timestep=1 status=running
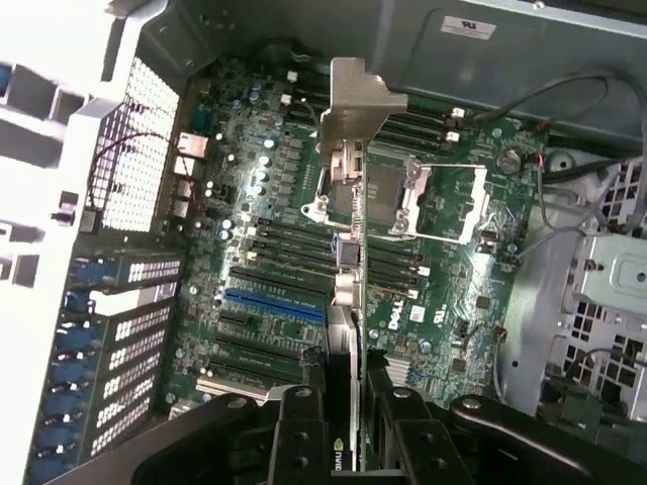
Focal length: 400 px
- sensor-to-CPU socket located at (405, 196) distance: 341mm
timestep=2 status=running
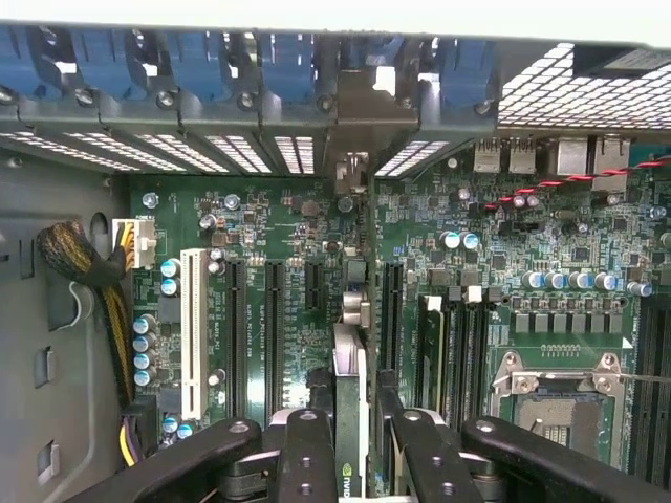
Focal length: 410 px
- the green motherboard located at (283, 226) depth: 215mm
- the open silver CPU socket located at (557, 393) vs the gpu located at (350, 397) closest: the gpu
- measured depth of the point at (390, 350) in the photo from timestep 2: 218mm
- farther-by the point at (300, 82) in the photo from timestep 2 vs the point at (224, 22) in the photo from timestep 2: 31mm
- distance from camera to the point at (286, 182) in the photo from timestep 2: 213mm
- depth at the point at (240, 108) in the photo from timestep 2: 105mm
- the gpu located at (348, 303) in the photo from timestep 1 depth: 154mm
